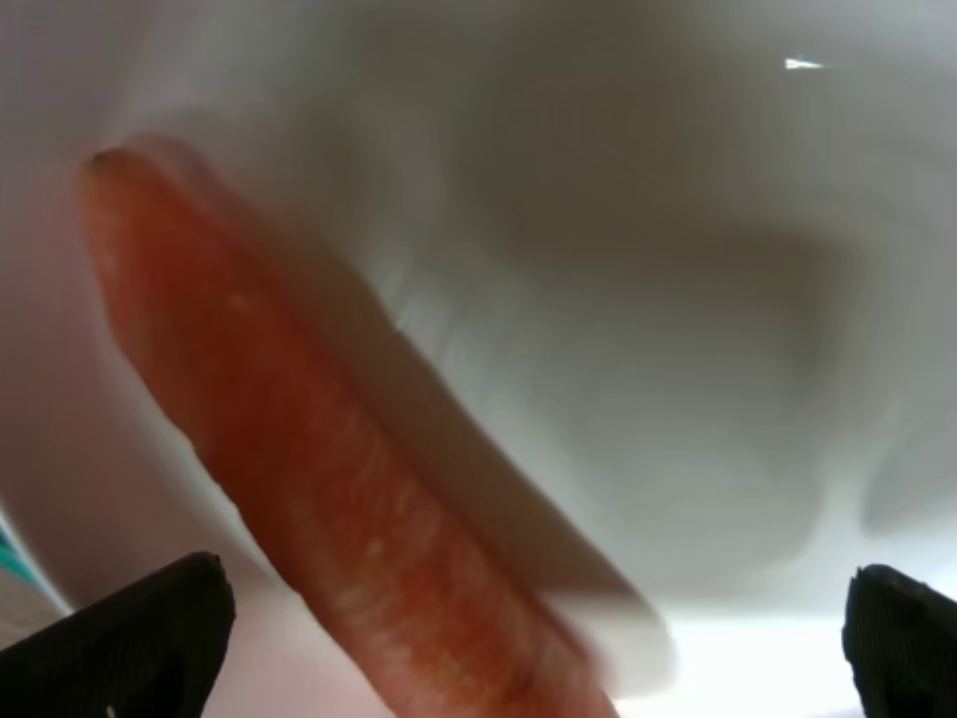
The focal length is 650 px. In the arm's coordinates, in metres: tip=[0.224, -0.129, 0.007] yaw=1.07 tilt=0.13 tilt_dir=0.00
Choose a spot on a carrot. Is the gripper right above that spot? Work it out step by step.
Carrot: pixel (455, 645)
Going straight down, the gripper lands at: (530, 522)
Gap right in the picture ≈ -0.012 m
Gap up in the picture ≈ -0.002 m
Picture right, in the arm's axes = (cos(yaw), sin(yaw)) = (cos(1.07), sin(1.07)) = (0.480, 0.877)
Picture up, in the arm's axes = (-sin(yaw), cos(yaw)) = (-0.877, 0.480)
Move = gap right * picture right + gap up * picture up = -0.012 * (0.480, 0.877) + (-0.002) * (-0.877, 0.480) = (-0.004, -0.011) m
New position = tip + move = (0.224, -0.129) + (-0.004, -0.011) = (0.220, -0.140) m
Length of the move = sqrt((-0.004)^2 + (-0.011)^2) = 0.012 m
Lined up (within 0.02 m)? 0.012 < 0.02, so yes
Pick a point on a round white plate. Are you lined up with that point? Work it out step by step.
Round white plate: pixel (752, 240)
Going straight down, the gripper lands at: (530, 522)
Gap right in the picture ≈ 0.028 m
Gap up in the picture ≈ 0.048 m
Picture right, in the arm's axes = (cos(yaw), sin(yaw)) = (cos(1.07), sin(1.07)) = (0.480, 0.877)
Picture up, in the arm's axes = (-sin(yaw), cos(yaw)) = (-0.877, 0.480)
Move = gap right * picture right + gap up * picture up = 0.028 * (0.480, 0.877) + 0.048 * (-0.877, 0.480) = (-0.029, 0.048) m
New position = tip + move = (0.224, -0.129) + (-0.029, 0.048) = (0.195, -0.081) m
Length of the move = sqrt((-0.029)^2 + 0.048^2) = 0.056 m
Lined up (within 0.02 m)? 0.056 >= 0.02, so no
